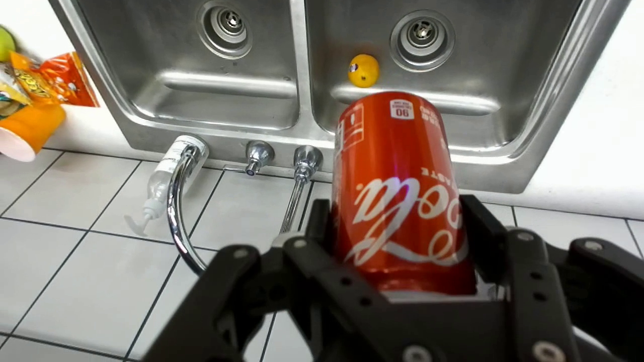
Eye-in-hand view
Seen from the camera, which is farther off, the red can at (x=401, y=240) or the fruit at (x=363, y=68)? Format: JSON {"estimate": "fruit"}
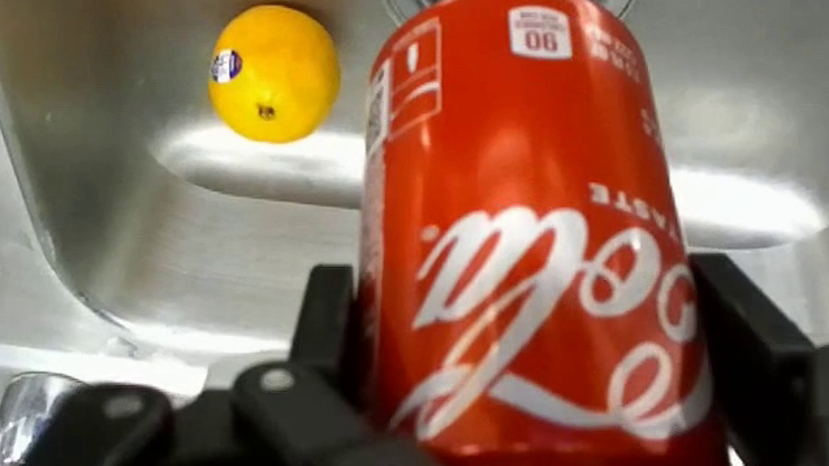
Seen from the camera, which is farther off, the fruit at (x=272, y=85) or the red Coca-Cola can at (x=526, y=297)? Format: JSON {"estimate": "fruit"}
